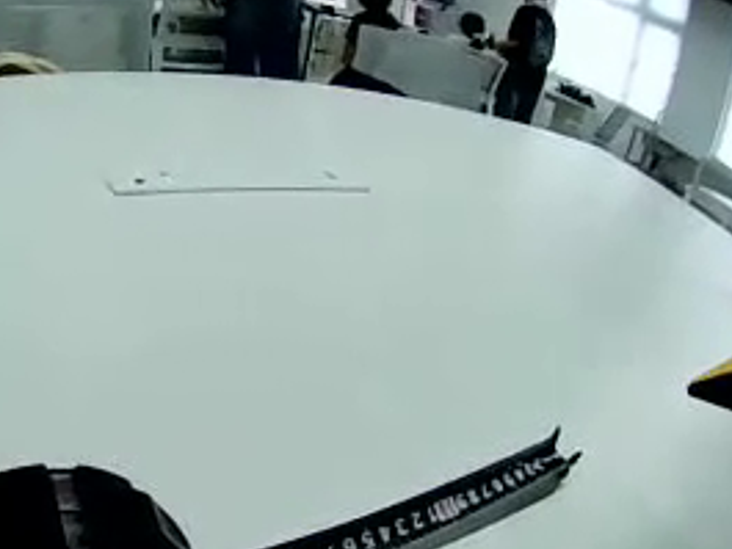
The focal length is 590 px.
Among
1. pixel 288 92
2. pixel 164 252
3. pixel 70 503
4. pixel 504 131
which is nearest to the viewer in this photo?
pixel 70 503

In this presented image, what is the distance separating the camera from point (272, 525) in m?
0.240

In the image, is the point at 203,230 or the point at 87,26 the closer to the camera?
the point at 203,230

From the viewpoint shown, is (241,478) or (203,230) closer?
(241,478)

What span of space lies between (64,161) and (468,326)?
0.431m

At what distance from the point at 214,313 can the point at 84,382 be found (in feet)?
0.360

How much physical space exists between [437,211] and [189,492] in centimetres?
50.8

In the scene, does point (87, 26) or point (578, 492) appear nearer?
point (578, 492)

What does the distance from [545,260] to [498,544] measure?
44.4cm

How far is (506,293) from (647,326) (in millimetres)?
204

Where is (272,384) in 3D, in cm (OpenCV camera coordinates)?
(-5.3, 6.3, 32.6)

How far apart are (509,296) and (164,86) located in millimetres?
720

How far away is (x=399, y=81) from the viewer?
1.981 meters

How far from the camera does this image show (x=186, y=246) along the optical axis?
0.442 metres

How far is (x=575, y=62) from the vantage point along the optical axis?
5573 mm

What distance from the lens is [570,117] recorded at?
5.030m

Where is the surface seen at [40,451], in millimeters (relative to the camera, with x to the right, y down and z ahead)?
(-149, 81, 231)

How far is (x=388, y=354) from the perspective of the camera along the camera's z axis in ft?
1.285

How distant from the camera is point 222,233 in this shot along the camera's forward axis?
479 mm

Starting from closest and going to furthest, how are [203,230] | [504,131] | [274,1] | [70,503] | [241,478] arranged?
[70,503] → [241,478] → [203,230] → [504,131] → [274,1]

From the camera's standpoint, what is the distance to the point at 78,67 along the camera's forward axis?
1128 mm

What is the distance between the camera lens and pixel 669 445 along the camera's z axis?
0.413 m

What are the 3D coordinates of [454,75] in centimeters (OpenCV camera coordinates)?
(36.1, -72.8, 206.8)
